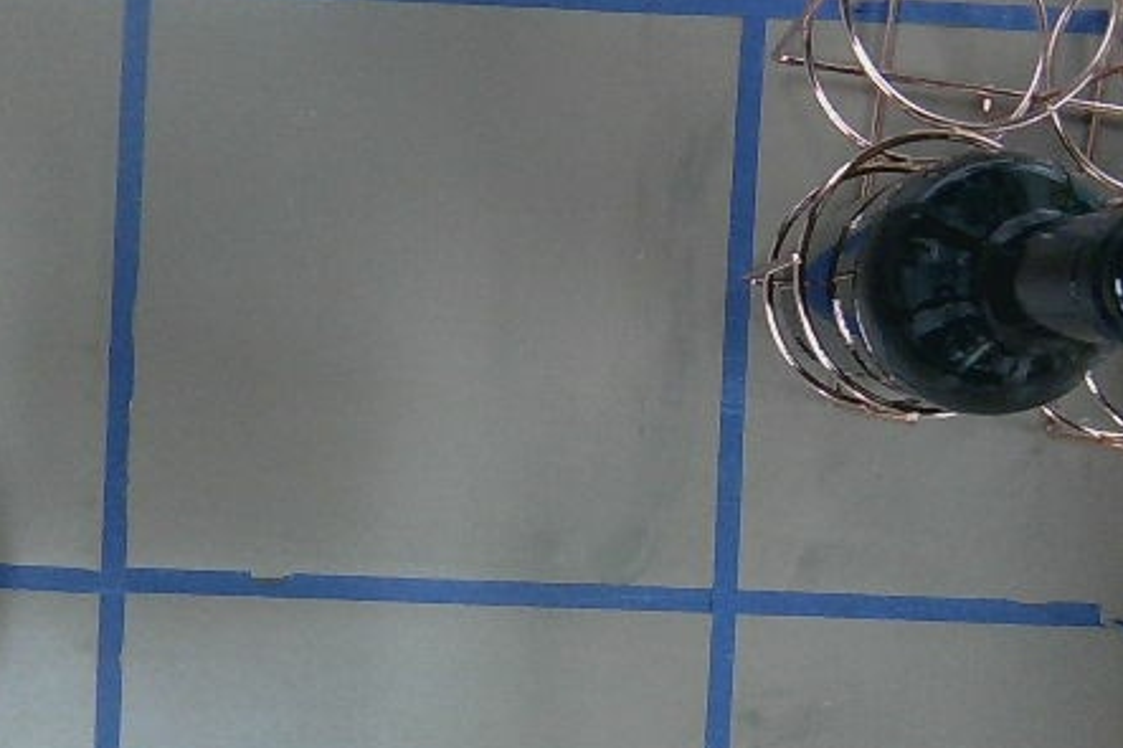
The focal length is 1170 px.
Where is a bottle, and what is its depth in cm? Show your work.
Location: (992, 275)
Edge pixels: (982, 152), (1074, 386)
Size in the image = sqrt((1074 - 982)**2 + (386 - 152)**2) = 251 px
Real size ~ 6.6 cm
Distance = focal length * real size / size in the image = 1170 * 6.6 / 251 = 30.8 cm
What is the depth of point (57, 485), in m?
0.462
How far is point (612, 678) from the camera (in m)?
0.471
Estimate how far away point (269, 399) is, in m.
0.463
